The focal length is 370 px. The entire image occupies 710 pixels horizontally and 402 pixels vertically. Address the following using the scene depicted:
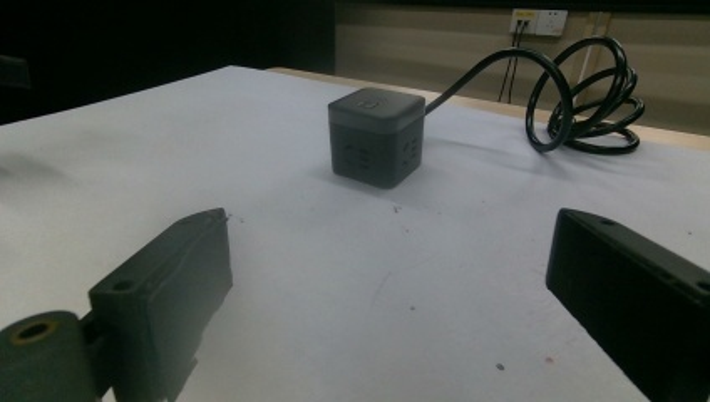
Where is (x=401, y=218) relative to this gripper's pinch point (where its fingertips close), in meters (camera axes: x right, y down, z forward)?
(0.022, 0.006, 0.133)

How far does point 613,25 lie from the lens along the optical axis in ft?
3.728

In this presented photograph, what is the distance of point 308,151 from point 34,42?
55.4 centimetres

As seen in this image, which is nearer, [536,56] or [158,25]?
[536,56]

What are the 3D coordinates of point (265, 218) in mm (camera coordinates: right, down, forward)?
(-61, 12, 251)

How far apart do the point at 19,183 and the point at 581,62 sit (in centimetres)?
148.2

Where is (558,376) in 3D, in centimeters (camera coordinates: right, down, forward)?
(8.5, 7.3, 15.1)

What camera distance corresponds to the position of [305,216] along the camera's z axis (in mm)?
252

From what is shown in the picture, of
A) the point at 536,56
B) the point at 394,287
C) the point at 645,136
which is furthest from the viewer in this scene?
the point at 645,136

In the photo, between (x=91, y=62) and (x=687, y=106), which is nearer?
(x=91, y=62)

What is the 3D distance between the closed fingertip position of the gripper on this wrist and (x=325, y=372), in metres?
0.083

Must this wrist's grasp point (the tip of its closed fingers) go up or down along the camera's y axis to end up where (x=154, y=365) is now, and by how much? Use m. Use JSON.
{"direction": "down", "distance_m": 0.021}

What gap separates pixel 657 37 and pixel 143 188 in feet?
4.676

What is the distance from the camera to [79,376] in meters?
0.050

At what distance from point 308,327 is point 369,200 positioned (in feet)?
0.375

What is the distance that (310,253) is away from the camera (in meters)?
0.220

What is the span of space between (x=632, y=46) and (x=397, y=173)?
1284mm

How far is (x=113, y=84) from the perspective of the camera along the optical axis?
677mm

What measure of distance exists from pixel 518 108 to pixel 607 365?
386 mm

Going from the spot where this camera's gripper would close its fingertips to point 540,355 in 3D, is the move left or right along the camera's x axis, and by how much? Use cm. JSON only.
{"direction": "right", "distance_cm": 7.3}

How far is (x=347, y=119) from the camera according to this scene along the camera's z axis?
0.264 meters

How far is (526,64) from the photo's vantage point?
1301 millimetres

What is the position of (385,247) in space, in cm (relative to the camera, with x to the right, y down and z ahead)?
(1.9, 2.8, 22.2)

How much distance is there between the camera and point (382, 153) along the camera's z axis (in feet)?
0.856

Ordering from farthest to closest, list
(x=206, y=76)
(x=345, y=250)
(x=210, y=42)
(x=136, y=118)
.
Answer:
1. (x=210, y=42)
2. (x=206, y=76)
3. (x=136, y=118)
4. (x=345, y=250)

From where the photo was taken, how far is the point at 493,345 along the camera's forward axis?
164 millimetres

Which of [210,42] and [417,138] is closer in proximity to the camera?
[417,138]
